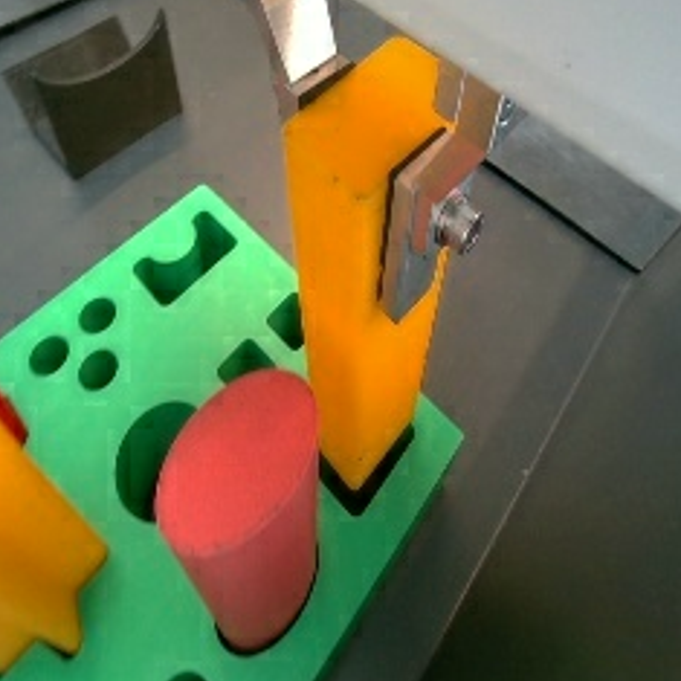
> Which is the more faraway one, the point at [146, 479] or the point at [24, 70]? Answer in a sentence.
The farther one is the point at [24, 70].
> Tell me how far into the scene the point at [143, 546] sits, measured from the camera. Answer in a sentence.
I'd estimate 8.6 in.
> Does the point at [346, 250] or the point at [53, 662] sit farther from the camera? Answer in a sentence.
The point at [53, 662] is further away.
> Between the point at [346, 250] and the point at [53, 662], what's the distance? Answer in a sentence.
I'd say 7.4 in.
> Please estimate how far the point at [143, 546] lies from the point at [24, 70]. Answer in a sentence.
They're about 15.4 in apart.
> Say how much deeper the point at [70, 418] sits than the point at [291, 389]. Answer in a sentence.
The point at [70, 418] is farther by 3.9 in.
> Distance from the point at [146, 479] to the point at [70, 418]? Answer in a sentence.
My estimate is 2.0 in.
